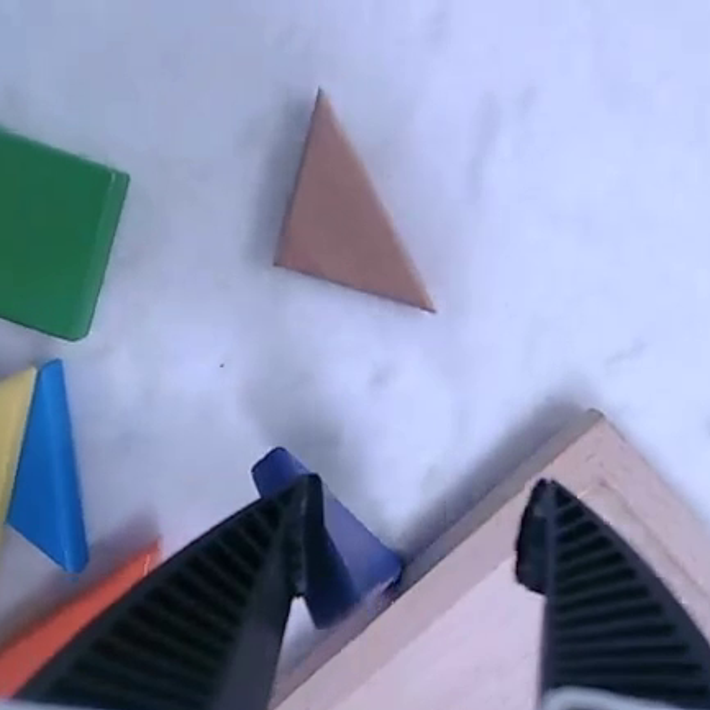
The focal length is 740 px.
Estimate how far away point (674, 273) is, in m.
0.15
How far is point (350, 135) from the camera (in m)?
0.14
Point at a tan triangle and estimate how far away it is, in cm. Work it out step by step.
Position in the image: (343, 222)
Opposite edges: (274, 253), (379, 199)
Span in pixels = sqrt((379 - 274)**2 + (253 - 199)**2) = 118 px
Actual span ~ 2.3 cm
Distance = focal length * actual span / span in pixels = 740 * 2.3 / 118 = 14.4 cm
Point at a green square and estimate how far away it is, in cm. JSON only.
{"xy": [17, 225], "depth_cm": 14.1}
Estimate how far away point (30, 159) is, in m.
0.14
